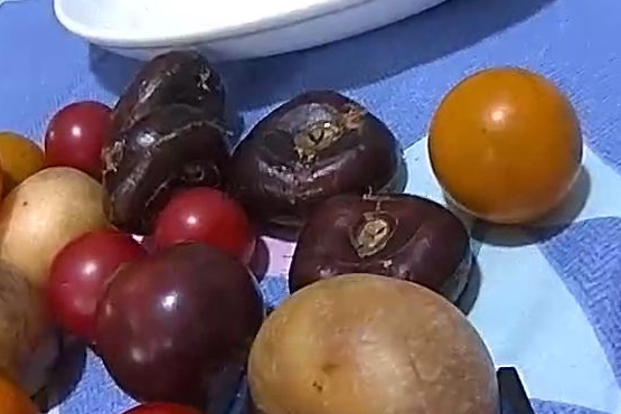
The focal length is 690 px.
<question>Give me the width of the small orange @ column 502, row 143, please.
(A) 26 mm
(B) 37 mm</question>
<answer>B</answer>
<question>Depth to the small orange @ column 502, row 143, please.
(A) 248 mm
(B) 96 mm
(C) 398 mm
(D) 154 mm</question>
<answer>D</answer>
